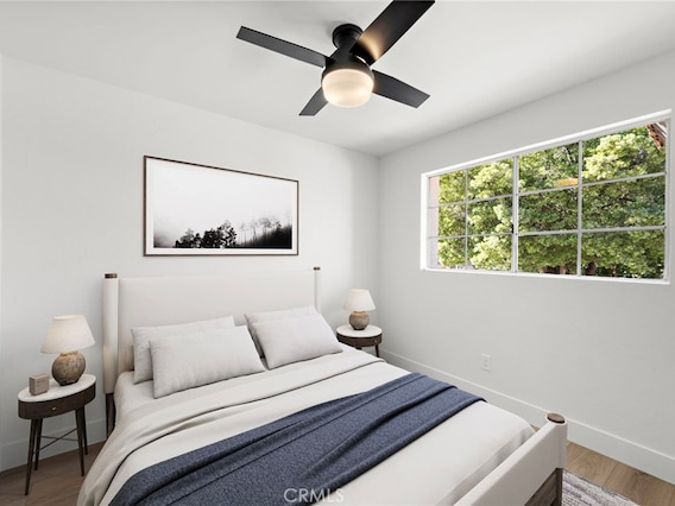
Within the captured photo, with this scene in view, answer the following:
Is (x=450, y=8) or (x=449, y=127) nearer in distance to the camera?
(x=450, y=8)

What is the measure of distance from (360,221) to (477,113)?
5.35ft

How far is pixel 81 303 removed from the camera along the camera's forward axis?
2259 mm

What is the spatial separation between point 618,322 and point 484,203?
4.54 feet

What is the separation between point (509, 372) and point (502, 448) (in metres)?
1.52

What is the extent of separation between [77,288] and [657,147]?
3.96 meters

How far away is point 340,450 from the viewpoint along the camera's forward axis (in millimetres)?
1297

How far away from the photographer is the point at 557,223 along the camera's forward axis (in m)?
2.56

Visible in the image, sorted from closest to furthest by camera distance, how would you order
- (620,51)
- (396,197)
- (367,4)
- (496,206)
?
(367,4)
(620,51)
(496,206)
(396,197)

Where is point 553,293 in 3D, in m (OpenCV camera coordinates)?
(1.63, 0.31, 2.45)

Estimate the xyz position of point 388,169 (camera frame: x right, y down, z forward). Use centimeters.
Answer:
(60, -100, 389)

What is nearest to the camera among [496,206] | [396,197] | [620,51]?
[620,51]

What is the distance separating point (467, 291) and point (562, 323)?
799 mm

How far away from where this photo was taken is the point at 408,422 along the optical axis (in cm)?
152

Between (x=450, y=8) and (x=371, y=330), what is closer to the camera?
(x=450, y=8)

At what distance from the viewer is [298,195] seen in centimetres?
329

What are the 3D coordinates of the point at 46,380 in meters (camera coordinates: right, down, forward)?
(-1.66, 0.73, 1.87)

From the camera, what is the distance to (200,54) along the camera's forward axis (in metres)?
1.98

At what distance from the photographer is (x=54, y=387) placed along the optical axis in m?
1.94

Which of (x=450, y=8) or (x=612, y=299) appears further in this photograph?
(x=612, y=299)

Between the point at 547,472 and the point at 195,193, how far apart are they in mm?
2824

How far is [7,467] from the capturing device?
2.02 m

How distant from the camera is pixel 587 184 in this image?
2.33 m
